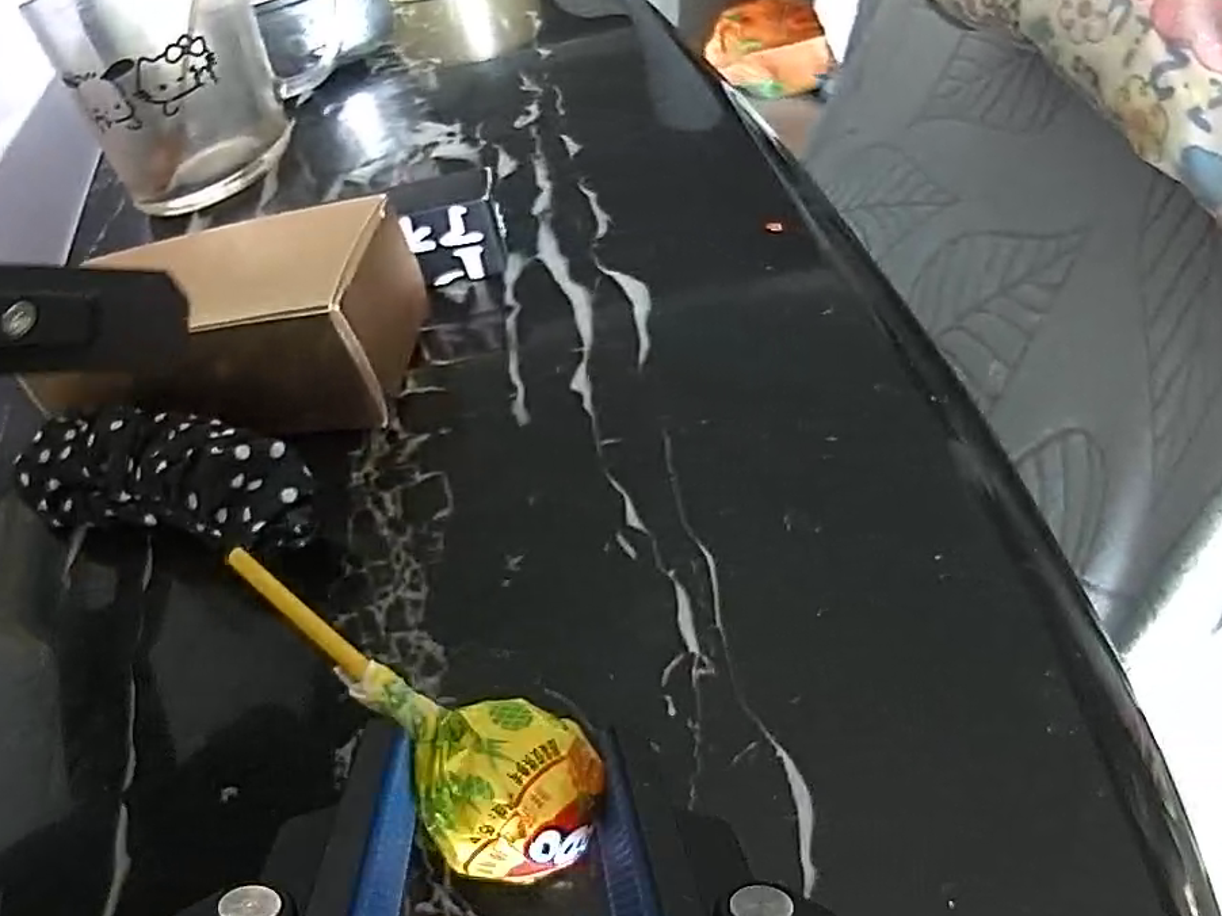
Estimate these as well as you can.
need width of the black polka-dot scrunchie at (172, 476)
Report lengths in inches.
1.0 inches.
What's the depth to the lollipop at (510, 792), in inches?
4.2 inches.
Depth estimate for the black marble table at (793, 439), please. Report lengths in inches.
6.5 inches.
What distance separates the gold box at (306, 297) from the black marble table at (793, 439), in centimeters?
10.4 centimeters.
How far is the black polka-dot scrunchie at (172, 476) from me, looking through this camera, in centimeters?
16.7 centimeters.
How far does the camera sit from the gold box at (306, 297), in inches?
6.5 inches.
